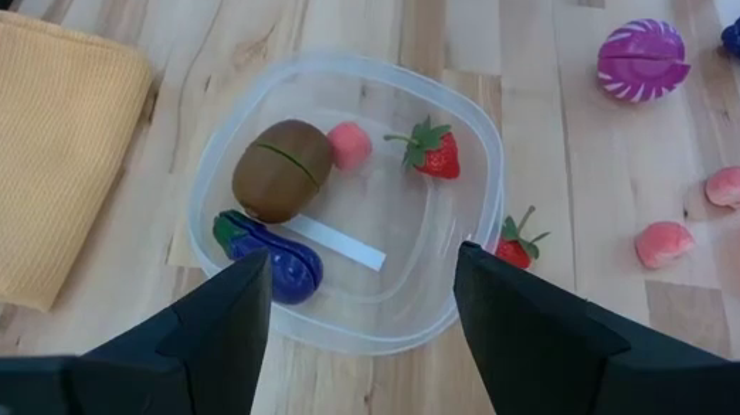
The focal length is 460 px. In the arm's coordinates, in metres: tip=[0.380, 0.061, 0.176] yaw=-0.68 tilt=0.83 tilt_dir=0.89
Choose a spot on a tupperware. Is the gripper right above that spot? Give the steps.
Tupperware: pixel (380, 308)
Going straight down, the gripper lands at: (339, 352)
Gap right in the image: about 0.027 m
Gap up in the image: about 0.030 m
Image right, in the arm's axes = (cos(yaw), sin(yaw)) = (cos(-0.68), sin(-0.68)) = (0.778, -0.629)
Image up, in the arm's axes = (-sin(yaw), cos(yaw)) = (0.629, 0.778)
Move = gap right * image right + gap up * image up = 0.027 * (0.778, -0.629) + 0.030 * (0.629, 0.778) = (0.040, 0.006) m
New position = tip + move = (0.380, 0.061) + (0.040, 0.006) = (0.420, 0.067) m
Distance to move = sqrt(0.040^2 + 0.006^2) = 0.040 m
Lined up (within 0.02 m)? 0.040 >= 0.02, so no
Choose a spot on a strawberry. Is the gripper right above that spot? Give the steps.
Strawberry: pixel (431, 155)
Going straight down, the gripper lands at: (339, 352)
Gap right in the image: about 0.061 m
Gap up in the image: about 0.117 m
Image right, in the arm's axes = (cos(yaw), sin(yaw)) = (cos(-0.68), sin(-0.68)) = (0.778, -0.629)
Image up, in the arm's axes = (-sin(yaw), cos(yaw)) = (0.629, 0.778)
Move = gap right * image right + gap up * image up = 0.061 * (0.778, -0.629) + 0.117 * (0.629, 0.778) = (0.121, 0.053) m
New position = tip + move = (0.380, 0.061) + (0.121, 0.053) = (0.501, 0.114) m
Distance to move = sqrt(0.121^2 + 0.053^2) = 0.132 m
Lined up (within 0.02 m)? 0.132 >= 0.02, so no
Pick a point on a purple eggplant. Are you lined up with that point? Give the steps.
Purple eggplant: pixel (243, 234)
Going straight down, the gripper lands at: (339, 352)
Gap right in the image: about -0.053 m
Gap up in the image: about 0.066 m
Image right, in the arm's axes = (cos(yaw), sin(yaw)) = (cos(-0.68), sin(-0.68)) = (0.778, -0.629)
Image up, in the arm's axes = (-sin(yaw), cos(yaw)) = (0.629, 0.778)
Move = gap right * image right + gap up * image up = -0.053 * (0.778, -0.629) + 0.066 * (0.629, 0.778) = (0.000, 0.085) m
New position = tip + move = (0.380, 0.061) + (0.000, 0.085) = (0.380, 0.146) m
Distance to move = sqrt(0.000^2 + 0.085^2) = 0.085 m
Lined up (within 0.02 m)? 0.085 >= 0.02, so no
